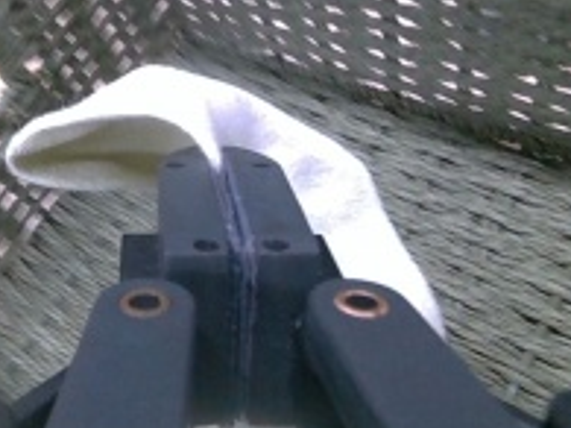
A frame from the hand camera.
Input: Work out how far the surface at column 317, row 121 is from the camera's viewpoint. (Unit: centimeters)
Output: 26.6cm
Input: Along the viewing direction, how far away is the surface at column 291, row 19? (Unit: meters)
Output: 0.252m
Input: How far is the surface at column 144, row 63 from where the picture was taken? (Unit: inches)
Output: 11.1in
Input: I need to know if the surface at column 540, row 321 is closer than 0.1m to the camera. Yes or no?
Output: No
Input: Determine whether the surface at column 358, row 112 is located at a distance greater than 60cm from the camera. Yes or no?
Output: No
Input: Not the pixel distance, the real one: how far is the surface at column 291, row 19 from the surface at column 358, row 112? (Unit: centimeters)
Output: 4.6cm
